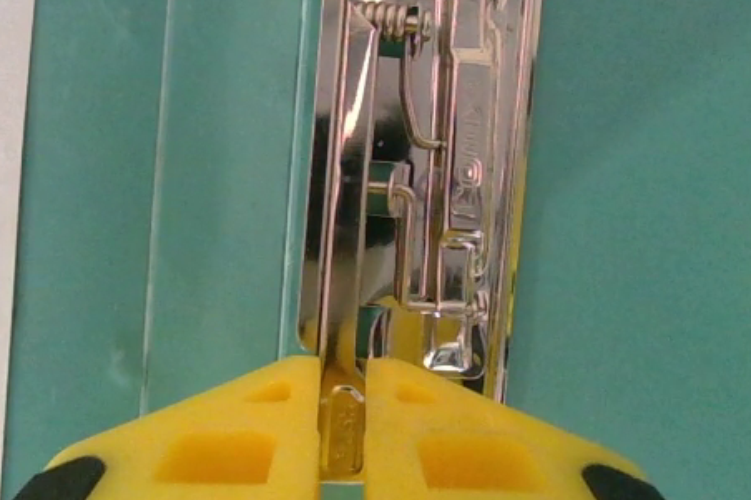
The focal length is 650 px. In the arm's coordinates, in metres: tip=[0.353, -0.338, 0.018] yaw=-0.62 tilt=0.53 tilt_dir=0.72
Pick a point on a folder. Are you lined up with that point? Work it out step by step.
Folder: at (690, 128)
Going straight down, the gripper lands at: (341, 384)
Offset right in the picture ~ 0.056 m
Offset up in the picture ~ 0.040 m
Picture right, in the arm's axes = (cos(yaw), sin(yaw)) = (cos(-0.62), sin(-0.62)) = (0.814, -0.581)
Picture up, in the arm's axes = (-sin(yaw), cos(yaw)) = (0.581, 0.814)
Move = offset right * picture right + offset up * picture up = 0.056 * (0.814, -0.581) + 0.040 * (0.581, 0.814) = (0.069, 0.000) m
Goal = tip + move = (0.353, -0.338) + (0.069, 0.000) = (0.422, -0.338) m
Length of the move = sqrt(0.069**2 + 0.000**2) = 0.069 m
Lined up (within 0.02 m)? 0.069 >= 0.02, so no
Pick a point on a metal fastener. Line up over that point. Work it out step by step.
Metal fastener: at (449, 128)
Going straight down, the gripper lands at: (341, 384)
Offset right in the picture ~ 0.015 m
Offset up in the picture ~ 0.039 m
Picture right, in the arm's axes = (cos(yaw), sin(yaw)) = (cos(-0.62), sin(-0.62)) = (0.814, -0.581)
Picture up, in the arm's axes = (-sin(yaw), cos(yaw)) = (0.581, 0.814)
Move = offset right * picture right + offset up * picture up = 0.015 * (0.814, -0.581) + 0.039 * (0.581, 0.814) = (0.035, 0.023) m
Goal = tip + move = (0.353, -0.338) + (0.035, 0.023) = (0.388, -0.315) m
Length of the move = sqrt(0.035**2 + 0.023**2) = 0.042 m
Already lined up (within 0.02 m)? 0.042 >= 0.02, so no
